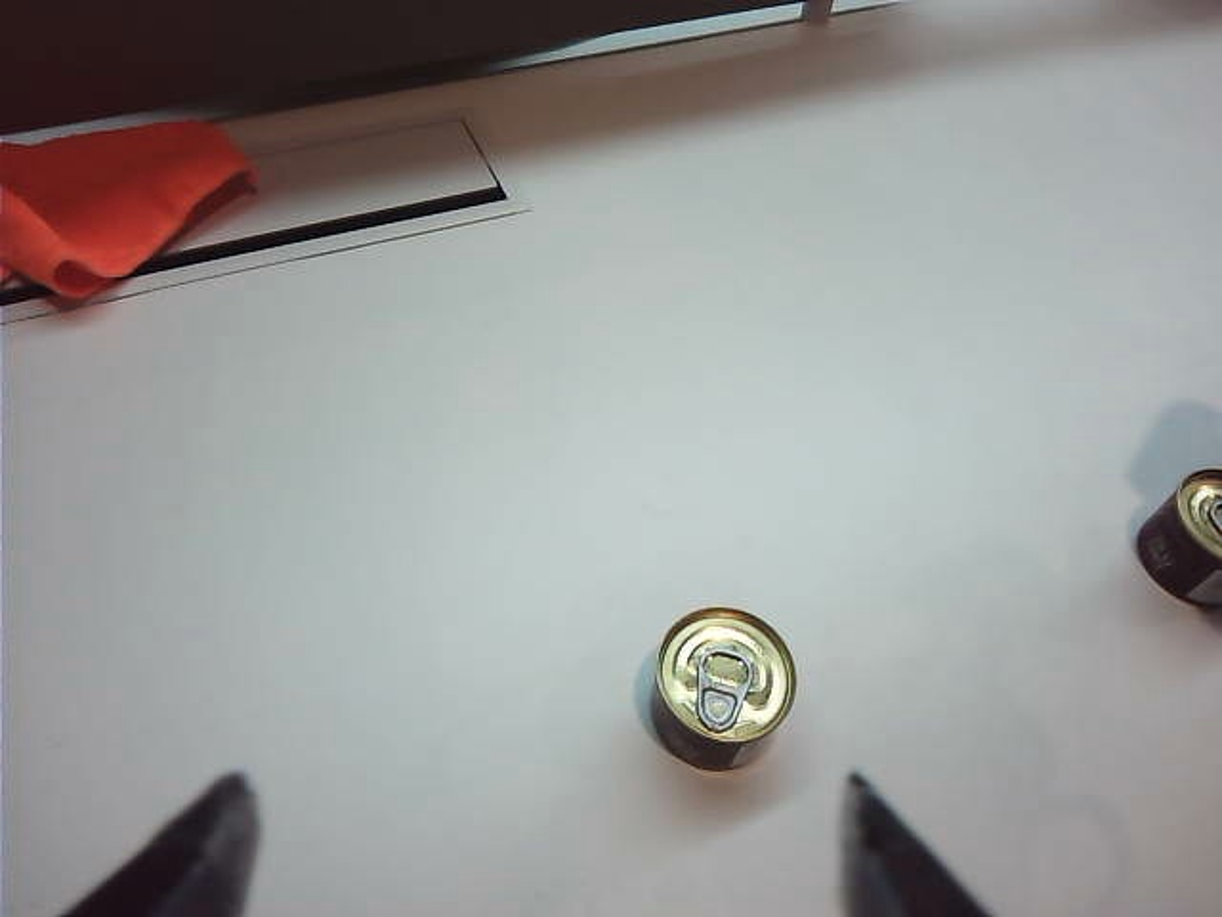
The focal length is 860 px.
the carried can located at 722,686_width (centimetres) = 5.2
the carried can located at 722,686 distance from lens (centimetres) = 33.1
